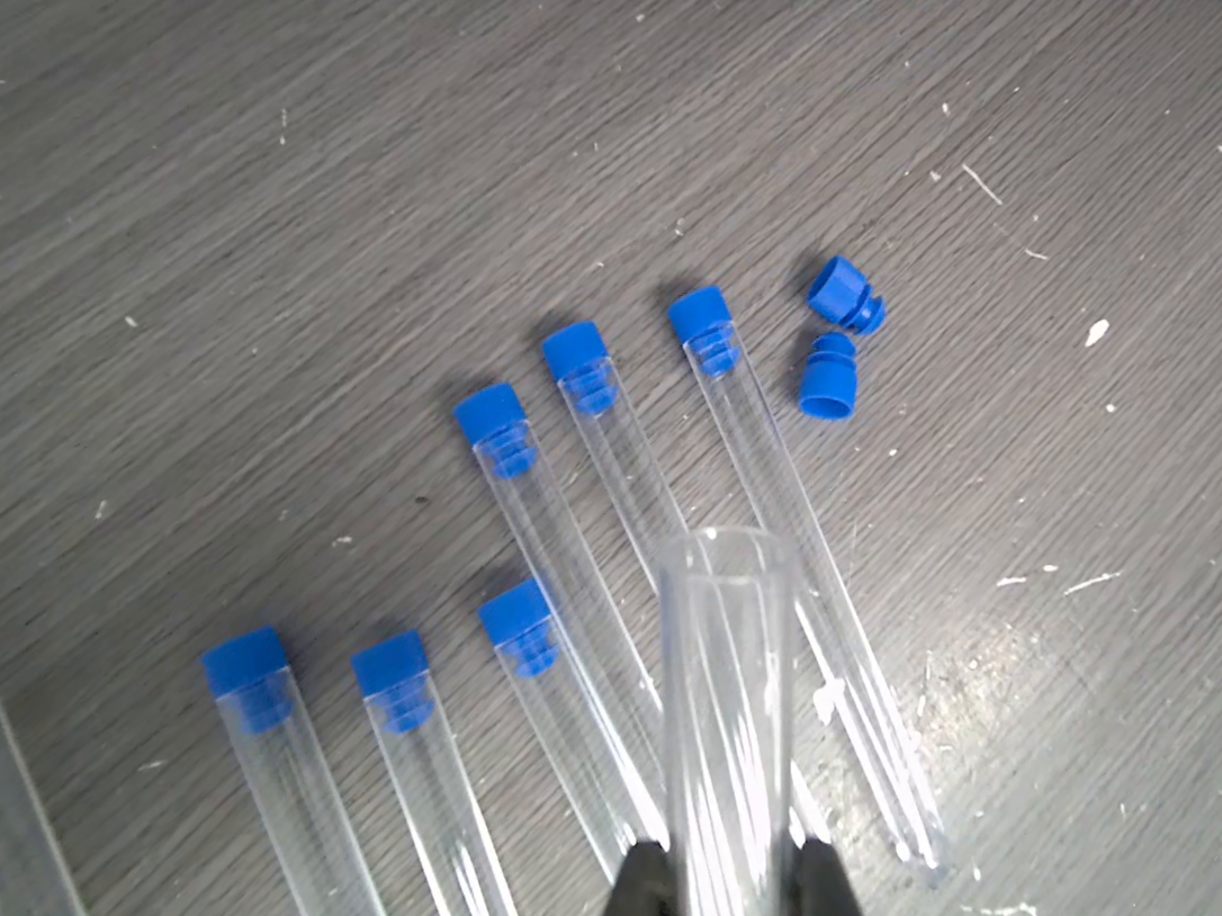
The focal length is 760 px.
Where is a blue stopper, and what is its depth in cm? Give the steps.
Pixel: (490, 415)
Edge pixels: (477, 392), (523, 473)
Apparent size = √((523 - 477)² + (473 - 392)²) = 93 px
Real size ≈ 2.2 cm
Depth = focal length × real size / apparent size = 760 × 2.2 / 93 = 18.0 cm
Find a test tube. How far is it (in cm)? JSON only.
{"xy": [250, 673], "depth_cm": 17.7}
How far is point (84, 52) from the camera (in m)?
0.19
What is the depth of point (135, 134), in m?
0.19
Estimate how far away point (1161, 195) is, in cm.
25.1
